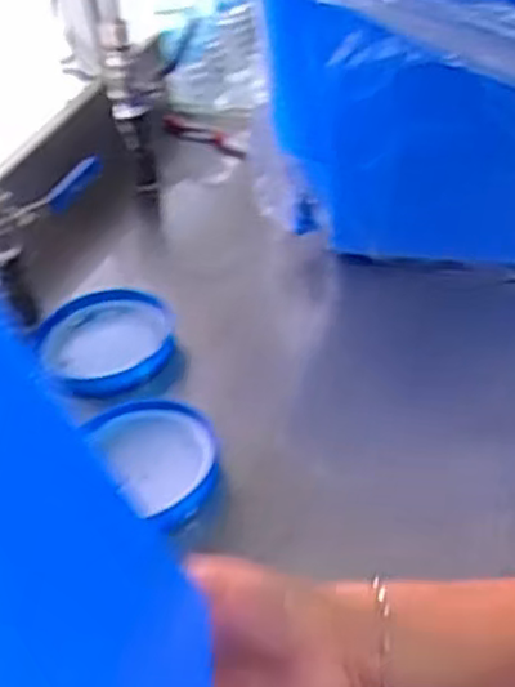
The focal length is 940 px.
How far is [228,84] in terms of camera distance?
126.2cm

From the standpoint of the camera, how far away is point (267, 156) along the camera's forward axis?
89.2 cm

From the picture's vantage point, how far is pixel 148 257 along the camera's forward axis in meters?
1.12

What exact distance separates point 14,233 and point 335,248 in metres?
0.30

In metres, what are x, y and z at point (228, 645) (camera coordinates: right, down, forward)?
(-0.014, 0.147, 0.471)

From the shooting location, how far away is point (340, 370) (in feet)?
2.96

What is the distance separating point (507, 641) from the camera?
17.89 inches

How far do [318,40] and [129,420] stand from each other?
34.4 centimetres

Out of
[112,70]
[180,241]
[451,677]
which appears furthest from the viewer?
[180,241]

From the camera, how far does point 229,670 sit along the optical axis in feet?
1.54

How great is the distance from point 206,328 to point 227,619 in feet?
2.34

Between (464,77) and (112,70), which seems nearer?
(464,77)

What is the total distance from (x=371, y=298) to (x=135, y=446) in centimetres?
27.6

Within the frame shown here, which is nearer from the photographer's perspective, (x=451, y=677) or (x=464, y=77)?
(x=451, y=677)

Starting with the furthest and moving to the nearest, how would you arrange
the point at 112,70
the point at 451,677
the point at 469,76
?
the point at 112,70
the point at 469,76
the point at 451,677

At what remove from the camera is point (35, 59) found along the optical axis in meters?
1.12

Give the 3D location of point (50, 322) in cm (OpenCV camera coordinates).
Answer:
(-19.0, -2.0, 87.8)

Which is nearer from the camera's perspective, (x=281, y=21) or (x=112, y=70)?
(x=281, y=21)

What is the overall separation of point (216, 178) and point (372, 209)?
327mm

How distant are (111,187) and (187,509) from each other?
1.520 feet

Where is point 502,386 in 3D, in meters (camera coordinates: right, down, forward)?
(0.233, 0.040, 0.880)

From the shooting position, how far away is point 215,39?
1211mm

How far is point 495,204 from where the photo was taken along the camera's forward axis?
82.5 cm
